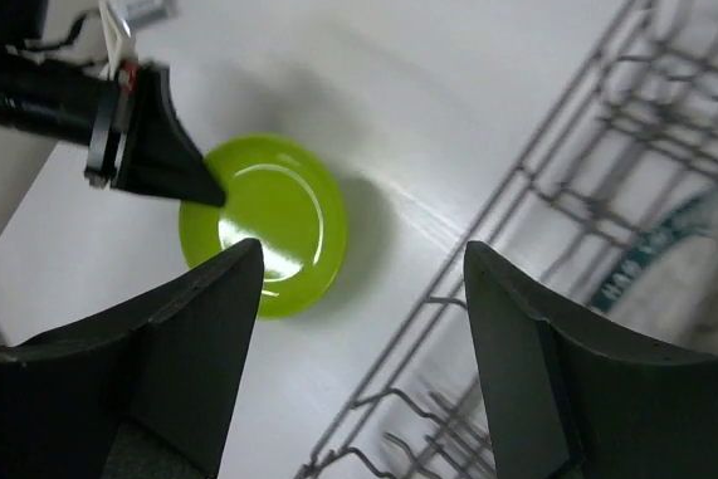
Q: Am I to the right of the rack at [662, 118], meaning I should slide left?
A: No.
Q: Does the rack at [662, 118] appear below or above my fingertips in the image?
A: Above.
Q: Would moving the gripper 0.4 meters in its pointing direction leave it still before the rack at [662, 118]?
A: No.
